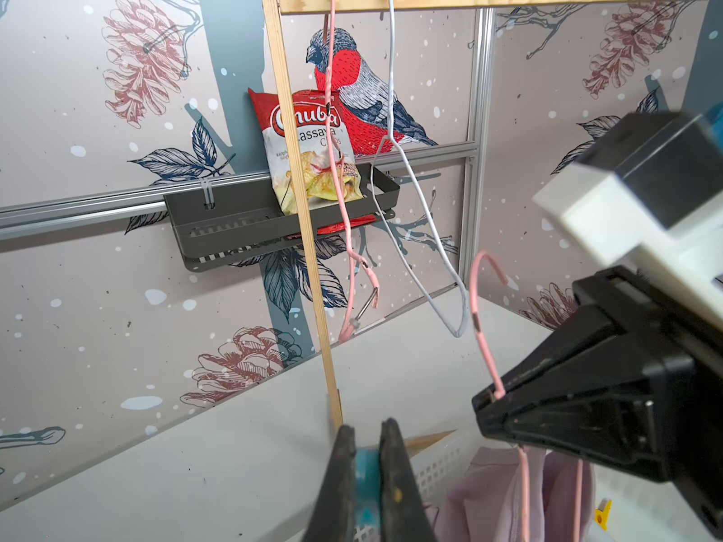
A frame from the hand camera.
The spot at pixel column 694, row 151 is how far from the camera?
9.1 centimetres
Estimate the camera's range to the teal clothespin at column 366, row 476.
8.0 centimetres
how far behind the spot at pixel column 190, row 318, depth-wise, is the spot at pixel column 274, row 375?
14.0 centimetres
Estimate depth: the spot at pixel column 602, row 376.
13.3 centimetres
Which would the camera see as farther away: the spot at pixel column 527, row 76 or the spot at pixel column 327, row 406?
the spot at pixel column 527, row 76
